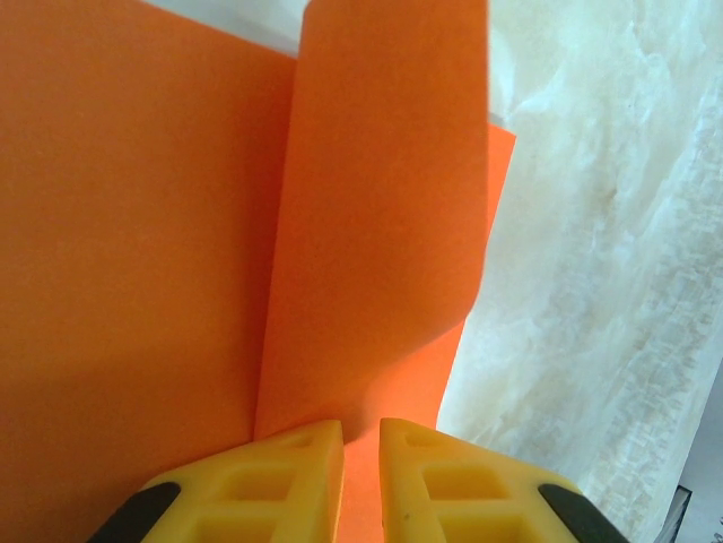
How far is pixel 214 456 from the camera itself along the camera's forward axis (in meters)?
0.072

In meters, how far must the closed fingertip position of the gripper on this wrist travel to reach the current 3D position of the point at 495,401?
0.062

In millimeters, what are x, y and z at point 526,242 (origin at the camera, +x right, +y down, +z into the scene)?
(48, -9, 124)

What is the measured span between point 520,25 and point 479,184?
0.142 feet

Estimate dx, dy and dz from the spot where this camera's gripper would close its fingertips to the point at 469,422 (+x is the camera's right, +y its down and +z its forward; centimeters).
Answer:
(3.3, 0.9, 3.7)

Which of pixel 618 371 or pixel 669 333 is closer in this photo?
pixel 618 371

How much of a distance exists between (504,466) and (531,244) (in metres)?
0.074

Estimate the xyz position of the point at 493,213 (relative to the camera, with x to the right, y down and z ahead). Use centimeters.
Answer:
(3.4, -1.5, 10.8)

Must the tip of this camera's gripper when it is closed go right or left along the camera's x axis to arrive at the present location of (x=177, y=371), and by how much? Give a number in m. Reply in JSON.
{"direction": "left", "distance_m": 0.028}

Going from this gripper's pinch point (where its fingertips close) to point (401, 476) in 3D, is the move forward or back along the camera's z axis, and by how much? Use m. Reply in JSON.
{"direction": "back", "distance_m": 0.028}

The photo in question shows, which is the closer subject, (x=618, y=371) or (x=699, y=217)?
(x=618, y=371)

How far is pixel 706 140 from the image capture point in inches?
8.11

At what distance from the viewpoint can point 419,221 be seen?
0.252ft

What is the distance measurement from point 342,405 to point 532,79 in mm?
86

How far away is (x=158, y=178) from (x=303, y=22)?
0.095 feet

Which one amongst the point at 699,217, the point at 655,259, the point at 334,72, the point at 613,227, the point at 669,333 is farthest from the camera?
the point at 669,333

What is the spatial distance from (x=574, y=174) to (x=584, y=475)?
0.172 m

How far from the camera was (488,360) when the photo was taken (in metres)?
0.128

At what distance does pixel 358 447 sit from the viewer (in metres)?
0.095

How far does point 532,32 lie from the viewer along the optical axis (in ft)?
0.325

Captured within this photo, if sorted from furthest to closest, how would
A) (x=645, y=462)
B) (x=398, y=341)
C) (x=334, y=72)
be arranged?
(x=645, y=462)
(x=398, y=341)
(x=334, y=72)

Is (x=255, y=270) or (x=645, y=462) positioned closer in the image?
(x=255, y=270)

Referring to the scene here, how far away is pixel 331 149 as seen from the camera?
66 millimetres

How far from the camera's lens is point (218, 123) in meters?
0.060

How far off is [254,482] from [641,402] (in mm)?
272

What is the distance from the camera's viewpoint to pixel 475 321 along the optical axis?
11.7 cm

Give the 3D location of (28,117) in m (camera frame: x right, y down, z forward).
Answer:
(-0.035, -0.017, 0.047)
